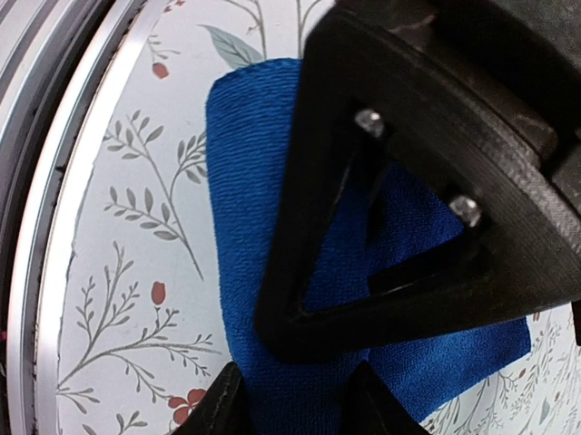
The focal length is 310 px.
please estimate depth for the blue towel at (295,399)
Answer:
3.0 in
